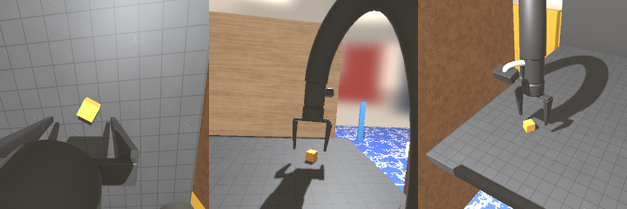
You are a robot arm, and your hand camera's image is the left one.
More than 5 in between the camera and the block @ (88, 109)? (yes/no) Yes
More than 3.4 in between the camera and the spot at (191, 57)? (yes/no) Yes
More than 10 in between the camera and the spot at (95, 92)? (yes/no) No
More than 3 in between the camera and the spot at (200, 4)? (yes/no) Yes
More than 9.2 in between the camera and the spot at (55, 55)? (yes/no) No
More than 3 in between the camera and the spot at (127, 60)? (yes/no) Yes
